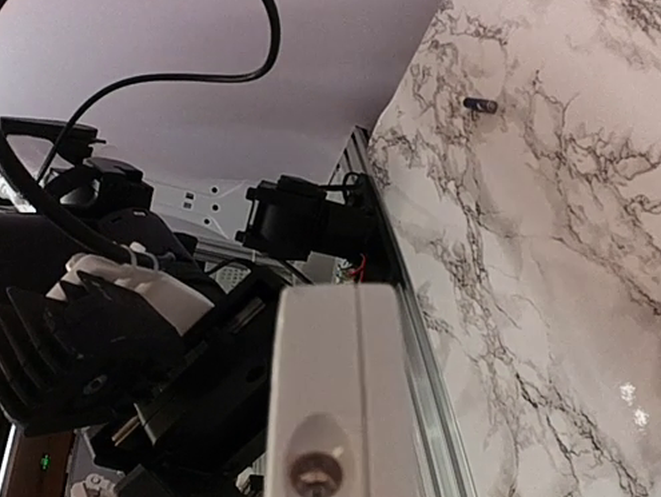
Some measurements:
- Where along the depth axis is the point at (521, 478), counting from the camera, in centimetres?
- It's about 24.7 centimetres away.
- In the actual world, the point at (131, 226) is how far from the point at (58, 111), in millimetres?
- It comes to 523 millimetres.
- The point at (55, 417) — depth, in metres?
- It's roughly 0.086 metres from the lens.
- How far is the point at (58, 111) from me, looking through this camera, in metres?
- The point at (58, 111) sits about 0.592 metres away.
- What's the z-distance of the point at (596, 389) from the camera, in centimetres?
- Its depth is about 21.8 centimetres.
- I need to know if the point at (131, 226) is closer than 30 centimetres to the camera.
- Yes
